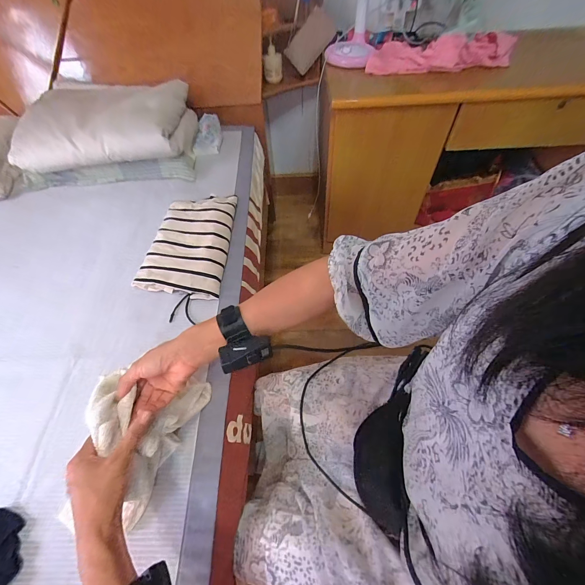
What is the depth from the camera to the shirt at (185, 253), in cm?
78.5
